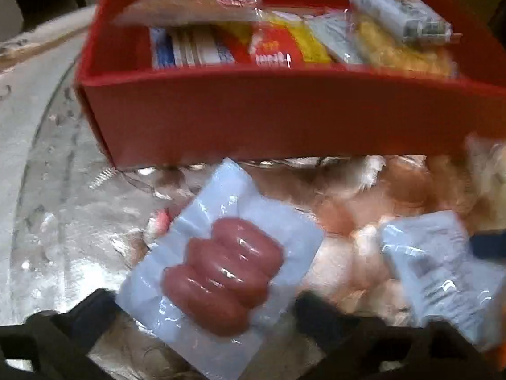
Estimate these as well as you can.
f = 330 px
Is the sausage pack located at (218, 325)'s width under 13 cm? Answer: Yes
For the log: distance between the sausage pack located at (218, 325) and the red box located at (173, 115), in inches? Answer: 3.8
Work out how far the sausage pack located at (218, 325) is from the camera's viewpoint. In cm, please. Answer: 13.4
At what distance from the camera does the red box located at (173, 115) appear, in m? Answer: 0.152
